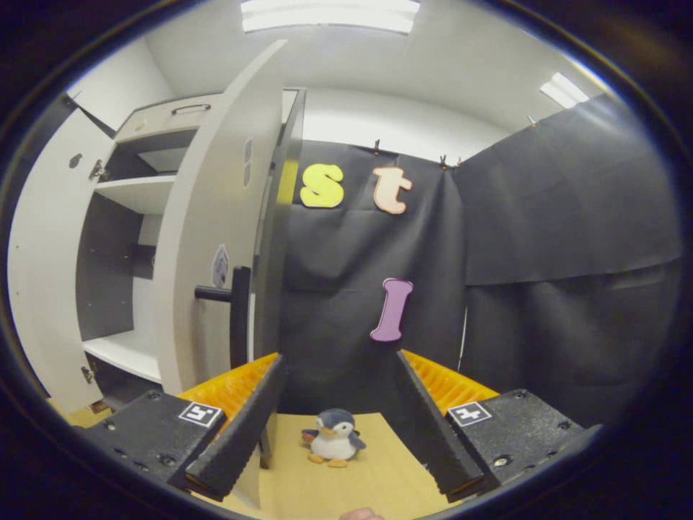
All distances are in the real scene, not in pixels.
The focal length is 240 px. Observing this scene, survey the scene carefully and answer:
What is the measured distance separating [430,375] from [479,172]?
111.8cm

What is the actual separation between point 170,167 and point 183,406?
775mm

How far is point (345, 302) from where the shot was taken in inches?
35.92

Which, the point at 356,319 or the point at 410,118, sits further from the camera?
the point at 410,118

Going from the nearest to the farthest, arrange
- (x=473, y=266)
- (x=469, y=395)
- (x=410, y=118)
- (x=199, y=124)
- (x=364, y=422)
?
(x=469, y=395) → (x=199, y=124) → (x=364, y=422) → (x=473, y=266) → (x=410, y=118)

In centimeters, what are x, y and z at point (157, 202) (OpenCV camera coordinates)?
(-49.4, -17.7, 43.8)

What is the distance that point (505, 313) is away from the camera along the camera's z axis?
2.380 feet

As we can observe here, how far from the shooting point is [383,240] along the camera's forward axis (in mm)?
977

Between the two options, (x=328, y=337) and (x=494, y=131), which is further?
(x=494, y=131)

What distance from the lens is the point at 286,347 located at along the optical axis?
2.800ft

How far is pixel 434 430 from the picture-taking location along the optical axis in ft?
0.209

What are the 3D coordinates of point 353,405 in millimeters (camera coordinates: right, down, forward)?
(40, 742, 852)

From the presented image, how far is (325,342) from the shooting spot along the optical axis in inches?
34.57

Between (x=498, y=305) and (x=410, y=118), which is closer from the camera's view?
(x=498, y=305)

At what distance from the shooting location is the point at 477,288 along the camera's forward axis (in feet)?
2.939

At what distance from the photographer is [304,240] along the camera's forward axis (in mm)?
928

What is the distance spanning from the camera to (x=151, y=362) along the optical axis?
35.7cm

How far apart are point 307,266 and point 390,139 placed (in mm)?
893

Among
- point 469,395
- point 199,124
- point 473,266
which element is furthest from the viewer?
point 473,266

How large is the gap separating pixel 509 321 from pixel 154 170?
1.406 m

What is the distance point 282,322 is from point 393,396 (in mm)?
641

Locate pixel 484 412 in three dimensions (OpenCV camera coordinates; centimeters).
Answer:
(5.6, 6.8, 6.0)

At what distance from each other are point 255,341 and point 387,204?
861mm
